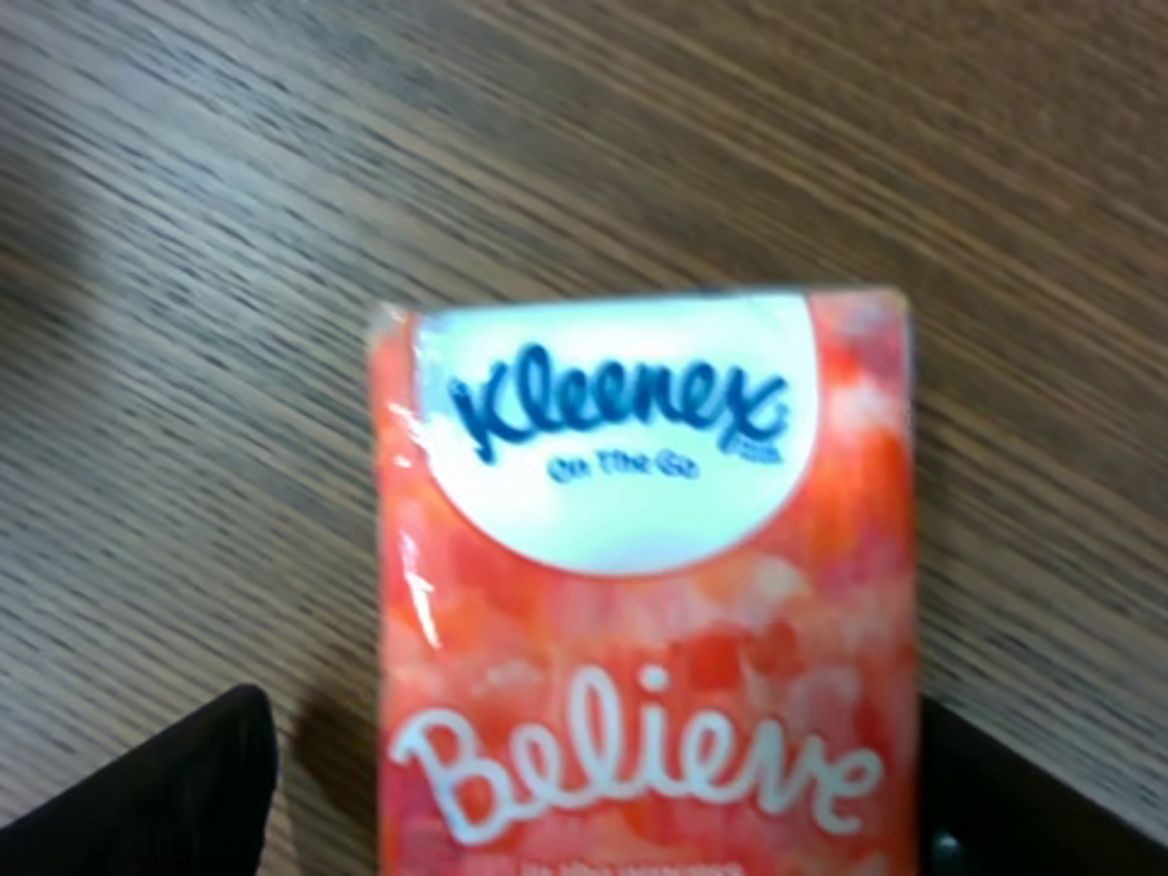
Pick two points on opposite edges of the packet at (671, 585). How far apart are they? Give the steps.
Physical size ~ 5.0 cm
Edges: (382, 592), (910, 581)
Apparent size = sqrt((910 - 382)**2 + (592 - 581)**2) = 528 px
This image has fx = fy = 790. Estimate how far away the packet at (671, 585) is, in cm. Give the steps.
Distance = focal length * physical size / apparent size = 790 * 5.0 / 528 = 7.5 cm
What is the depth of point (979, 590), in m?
0.10
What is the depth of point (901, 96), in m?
0.10
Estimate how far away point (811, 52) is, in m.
0.10
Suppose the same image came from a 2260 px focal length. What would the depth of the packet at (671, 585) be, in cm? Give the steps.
Distance = focal length * physical size / apparent size = 2260 * 5.0 / 528 = 21.4 cm
